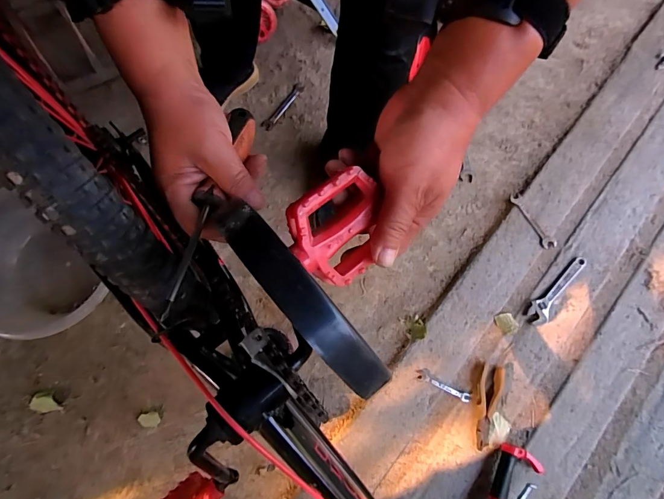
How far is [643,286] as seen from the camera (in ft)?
2.84

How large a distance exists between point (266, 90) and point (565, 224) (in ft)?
2.71

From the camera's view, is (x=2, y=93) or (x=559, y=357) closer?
(x=2, y=93)

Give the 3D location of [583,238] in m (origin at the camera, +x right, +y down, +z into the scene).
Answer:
(0.590, -0.024, 0.896)

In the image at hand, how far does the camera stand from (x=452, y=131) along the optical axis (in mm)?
257

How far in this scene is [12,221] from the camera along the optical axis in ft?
2.76

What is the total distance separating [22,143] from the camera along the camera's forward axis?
0.795 feet

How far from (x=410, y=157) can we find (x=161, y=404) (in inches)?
31.91

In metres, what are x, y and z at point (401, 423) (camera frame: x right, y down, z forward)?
(0.144, 0.364, 0.774)

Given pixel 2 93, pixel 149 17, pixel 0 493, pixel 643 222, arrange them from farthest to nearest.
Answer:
pixel 643 222, pixel 0 493, pixel 149 17, pixel 2 93

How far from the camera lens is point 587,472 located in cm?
75.3

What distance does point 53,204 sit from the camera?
0.26 metres

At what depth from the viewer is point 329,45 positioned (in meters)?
1.02

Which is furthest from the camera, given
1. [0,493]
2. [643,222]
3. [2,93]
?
[643,222]

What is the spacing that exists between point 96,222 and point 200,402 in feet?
2.12

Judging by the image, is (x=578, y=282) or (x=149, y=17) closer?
(x=149, y=17)

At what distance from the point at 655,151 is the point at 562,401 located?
2.207ft

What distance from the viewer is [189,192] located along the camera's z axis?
30.2 cm

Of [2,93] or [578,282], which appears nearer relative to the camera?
[2,93]

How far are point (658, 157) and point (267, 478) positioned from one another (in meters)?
1.19

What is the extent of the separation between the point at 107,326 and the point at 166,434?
0.27 meters

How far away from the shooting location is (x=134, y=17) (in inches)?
10.44

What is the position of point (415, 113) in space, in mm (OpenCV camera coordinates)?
(56, -91, 258)
